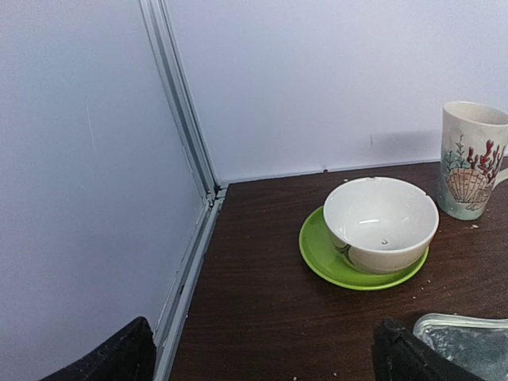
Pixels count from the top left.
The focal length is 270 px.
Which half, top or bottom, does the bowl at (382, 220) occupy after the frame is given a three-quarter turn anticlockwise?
Bottom.

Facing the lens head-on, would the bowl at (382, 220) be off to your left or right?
Left.

